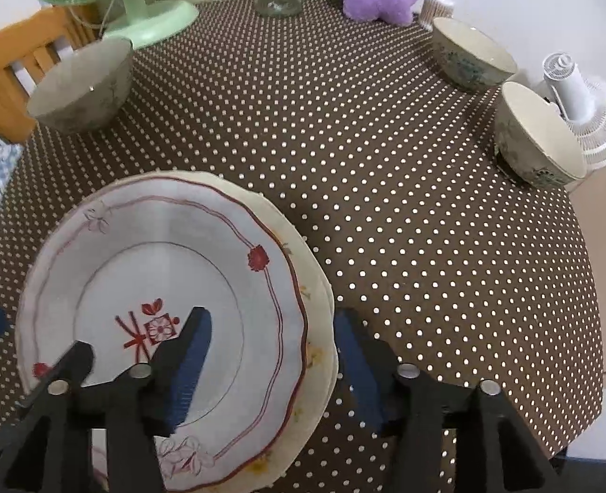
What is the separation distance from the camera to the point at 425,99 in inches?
10.92

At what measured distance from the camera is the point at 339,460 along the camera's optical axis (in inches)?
5.73

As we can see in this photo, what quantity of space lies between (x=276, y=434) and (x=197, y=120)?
254 millimetres

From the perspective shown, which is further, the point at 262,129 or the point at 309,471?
the point at 262,129

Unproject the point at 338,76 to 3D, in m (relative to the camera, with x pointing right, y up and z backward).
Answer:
(0.043, 0.185, -0.278)

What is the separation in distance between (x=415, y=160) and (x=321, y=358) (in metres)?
0.19

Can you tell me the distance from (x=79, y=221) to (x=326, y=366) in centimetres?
16.6

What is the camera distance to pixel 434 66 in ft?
1.03

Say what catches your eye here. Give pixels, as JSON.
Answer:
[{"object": "grey bowl", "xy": [82, 90]}, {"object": "small white fan", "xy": [581, 115]}]

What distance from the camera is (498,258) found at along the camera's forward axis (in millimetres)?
208

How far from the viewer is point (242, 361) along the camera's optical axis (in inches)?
5.23

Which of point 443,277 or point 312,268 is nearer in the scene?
point 312,268

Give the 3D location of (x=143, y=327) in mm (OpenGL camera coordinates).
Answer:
(-90, -47, -144)

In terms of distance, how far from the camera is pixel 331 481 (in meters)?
0.14

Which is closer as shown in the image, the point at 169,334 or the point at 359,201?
the point at 169,334

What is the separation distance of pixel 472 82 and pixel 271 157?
0.27 metres

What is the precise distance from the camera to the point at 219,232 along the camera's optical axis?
0.15 metres

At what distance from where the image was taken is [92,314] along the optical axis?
0.463 ft
